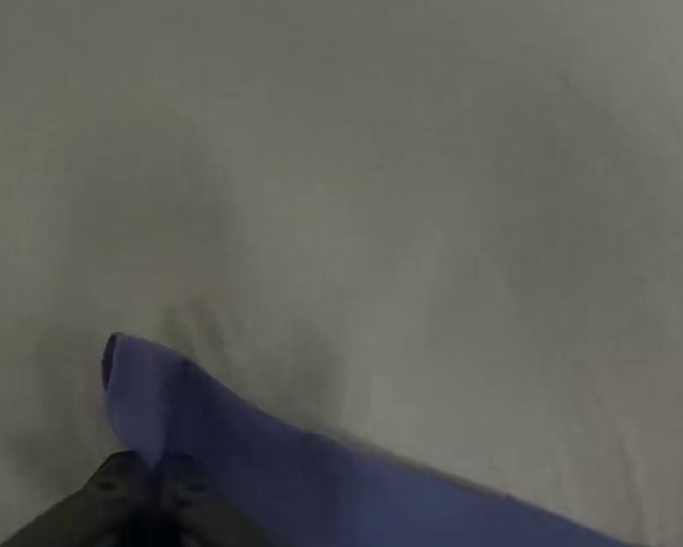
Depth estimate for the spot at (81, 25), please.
Looks like 16.7 cm.
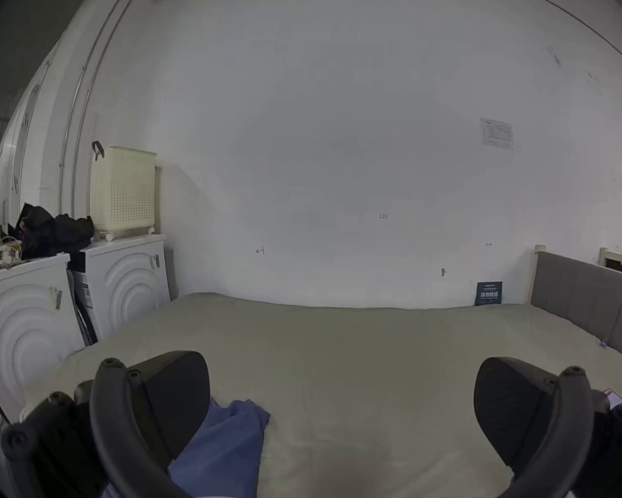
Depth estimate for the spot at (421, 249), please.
Looks like 112.9 cm.
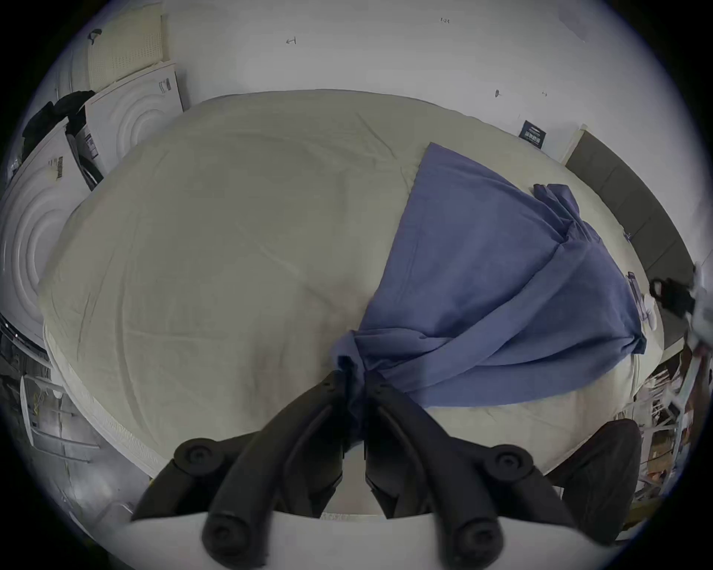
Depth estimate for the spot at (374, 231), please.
Looks like 17.3 cm.
